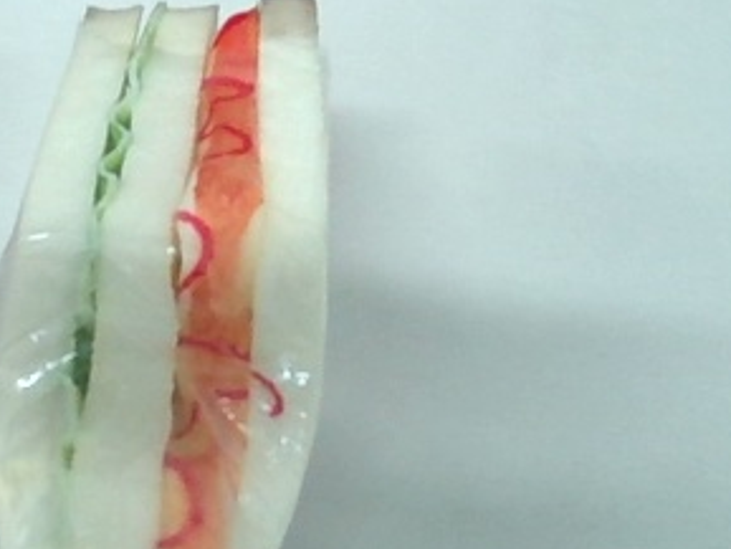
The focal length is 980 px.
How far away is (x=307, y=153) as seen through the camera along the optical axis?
0.158 metres

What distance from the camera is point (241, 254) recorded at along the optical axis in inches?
5.65

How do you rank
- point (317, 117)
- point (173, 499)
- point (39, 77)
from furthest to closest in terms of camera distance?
1. point (39, 77)
2. point (317, 117)
3. point (173, 499)

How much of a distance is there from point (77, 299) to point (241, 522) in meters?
0.039

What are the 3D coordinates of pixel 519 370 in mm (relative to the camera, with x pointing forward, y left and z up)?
(312, -46, -30)

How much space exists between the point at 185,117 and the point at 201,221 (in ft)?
0.083

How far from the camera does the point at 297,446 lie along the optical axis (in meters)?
0.133

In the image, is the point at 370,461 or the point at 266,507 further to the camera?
the point at 370,461

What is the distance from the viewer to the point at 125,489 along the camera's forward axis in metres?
0.122

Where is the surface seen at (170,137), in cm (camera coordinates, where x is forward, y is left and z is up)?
(15.9, 3.2, 2.2)

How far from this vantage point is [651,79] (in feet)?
0.984

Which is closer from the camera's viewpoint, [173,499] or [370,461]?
[173,499]

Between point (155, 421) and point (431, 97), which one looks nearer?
point (155, 421)

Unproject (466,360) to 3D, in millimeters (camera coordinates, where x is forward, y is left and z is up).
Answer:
(309, -30, -27)

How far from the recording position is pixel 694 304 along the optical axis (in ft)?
1.036

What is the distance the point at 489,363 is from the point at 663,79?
9.6 cm

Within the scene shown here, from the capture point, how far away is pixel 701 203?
30.9 cm

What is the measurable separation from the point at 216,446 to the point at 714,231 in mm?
223

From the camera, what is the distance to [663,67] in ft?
0.983

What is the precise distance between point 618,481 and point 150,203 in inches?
8.80

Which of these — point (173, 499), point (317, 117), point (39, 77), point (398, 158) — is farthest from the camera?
point (398, 158)

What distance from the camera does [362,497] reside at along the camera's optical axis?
1.027 feet
